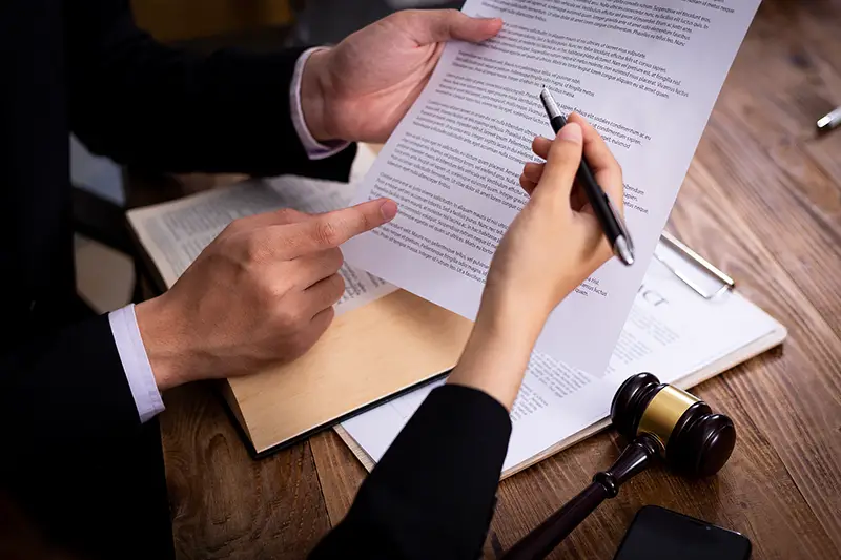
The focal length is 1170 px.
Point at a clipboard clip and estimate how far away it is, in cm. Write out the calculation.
Position in the image: (697, 262)
Edges: (660, 240), (725, 291)
Size in pixels = sqrt((725 - 660)^2 + (291 - 240)^2) = 83 px
Real size ≈ 6.1 cm
Depth = focal length * real size / size in pixels = 1170 * 6.1 / 83 = 86.0 cm
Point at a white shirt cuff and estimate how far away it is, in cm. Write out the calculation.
Position in the image: (136, 363)
Edges: (119, 309), (151, 417)
Size in pixels = sqrt((151 - 119)^2 + (417 - 309)^2) = 113 px
Real size ≈ 7.5 cm
Depth = focal length * real size / size in pixels = 1170 * 7.5 / 113 = 77.7 cm
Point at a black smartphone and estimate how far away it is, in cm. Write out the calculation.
Position in the image: (679, 538)
Edges: (626, 534), (750, 544)
Size in pixels = sqrt((750 - 626)^2 + (544 - 534)^2) = 124 px
Real size ≈ 7.2 cm
Depth = focal length * real size / size in pixels = 1170 * 7.2 / 124 = 67.9 cm
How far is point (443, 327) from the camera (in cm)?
81.0
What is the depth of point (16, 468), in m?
0.749
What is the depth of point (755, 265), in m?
0.860
